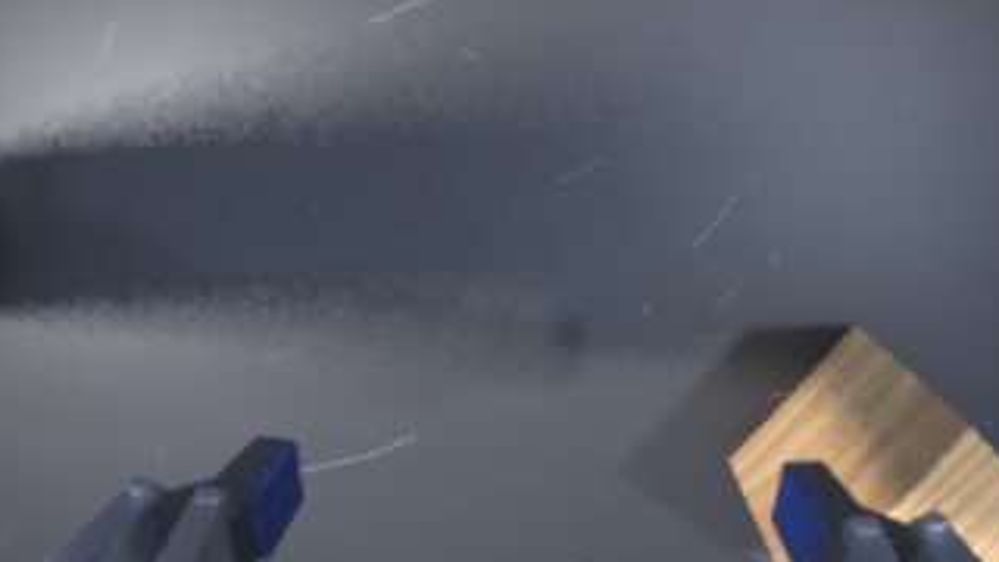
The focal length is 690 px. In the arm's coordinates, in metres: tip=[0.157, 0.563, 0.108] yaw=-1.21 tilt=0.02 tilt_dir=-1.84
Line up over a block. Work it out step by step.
Block: at (888, 460)
Going straight down, the gripper lands at: (539, 339)
Gap right in the image ≈ 0.094 m
Gap up in the image ≈ -0.009 m
Image right, in the arm's axes = (cos(yaw), sin(yaw)) = (cos(-1.21), sin(-1.21)) = (0.353, -0.936)
Image up, in the arm's axes = (-sin(yaw), cos(yaw)) = (0.936, 0.353)
Move = gap right × image right + gap up × image up = 0.094 × (0.353, -0.936) + (-0.009) × (0.936, 0.353) = (0.025, -0.091) m
Target = tip + move = (0.157, 0.563) + (0.025, -0.091) = (0.182, 0.472) m
Length of the move = √(0.025² + (-0.091)²) = 0.094 m
Lined up before the move (within 0.02 m)? 0.094 ≥ 0.02, so no
